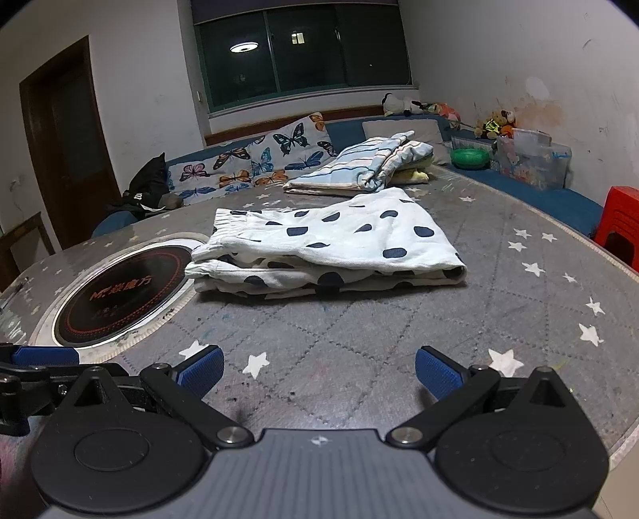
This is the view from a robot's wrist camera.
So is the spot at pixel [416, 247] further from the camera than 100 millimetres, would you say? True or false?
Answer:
true
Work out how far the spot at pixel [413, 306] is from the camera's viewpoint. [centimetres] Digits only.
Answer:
20.8
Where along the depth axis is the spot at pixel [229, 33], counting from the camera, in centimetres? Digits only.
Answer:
183.5
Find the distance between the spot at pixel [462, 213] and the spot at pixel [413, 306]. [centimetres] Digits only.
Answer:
19.9
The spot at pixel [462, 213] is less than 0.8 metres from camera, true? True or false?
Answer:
true
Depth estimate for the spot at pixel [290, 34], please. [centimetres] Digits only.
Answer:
195.5
